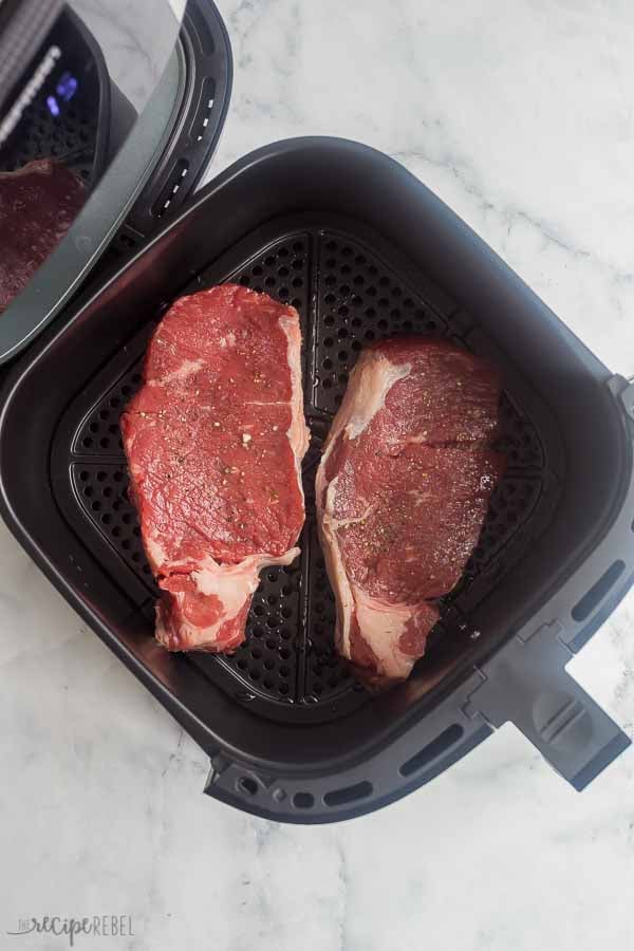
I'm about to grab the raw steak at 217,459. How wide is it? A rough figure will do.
9 cm

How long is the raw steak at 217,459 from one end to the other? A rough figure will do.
18 cm

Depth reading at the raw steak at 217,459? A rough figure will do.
63 cm

